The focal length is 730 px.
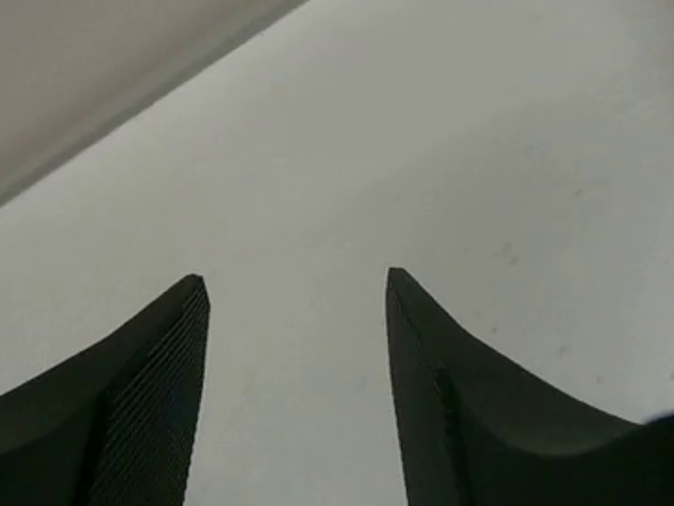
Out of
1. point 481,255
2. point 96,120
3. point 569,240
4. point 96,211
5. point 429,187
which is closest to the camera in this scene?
point 569,240

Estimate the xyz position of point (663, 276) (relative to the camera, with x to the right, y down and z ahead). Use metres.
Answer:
(0.144, 0.010, 0.324)

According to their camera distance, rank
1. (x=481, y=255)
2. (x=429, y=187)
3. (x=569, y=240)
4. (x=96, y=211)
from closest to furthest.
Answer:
1. (x=569, y=240)
2. (x=481, y=255)
3. (x=429, y=187)
4. (x=96, y=211)

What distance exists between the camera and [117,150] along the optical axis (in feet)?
1.889

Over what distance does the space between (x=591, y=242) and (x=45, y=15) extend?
1.323ft

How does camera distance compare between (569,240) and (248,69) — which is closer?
(569,240)

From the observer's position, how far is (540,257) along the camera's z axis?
0.358m

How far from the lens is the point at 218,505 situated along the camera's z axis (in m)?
0.416

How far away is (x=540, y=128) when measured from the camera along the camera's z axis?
379 millimetres

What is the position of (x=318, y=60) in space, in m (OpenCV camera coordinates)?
(-0.013, -0.131, 0.483)

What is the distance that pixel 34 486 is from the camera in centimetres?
6.5

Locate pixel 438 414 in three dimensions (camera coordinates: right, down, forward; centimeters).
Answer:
(1.2, 2.0, 9.2)

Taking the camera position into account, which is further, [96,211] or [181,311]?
[96,211]

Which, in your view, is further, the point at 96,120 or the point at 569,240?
the point at 96,120

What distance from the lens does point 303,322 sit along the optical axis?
424mm

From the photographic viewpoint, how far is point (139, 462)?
9.9cm

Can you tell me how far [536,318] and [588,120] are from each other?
0.104 metres

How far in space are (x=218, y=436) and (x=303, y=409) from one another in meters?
0.061

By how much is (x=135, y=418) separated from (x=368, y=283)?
1.027ft

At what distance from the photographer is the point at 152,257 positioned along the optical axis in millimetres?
511

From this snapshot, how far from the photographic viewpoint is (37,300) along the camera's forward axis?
570 mm

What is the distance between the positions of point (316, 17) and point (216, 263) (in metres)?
0.184

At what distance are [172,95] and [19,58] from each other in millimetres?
118
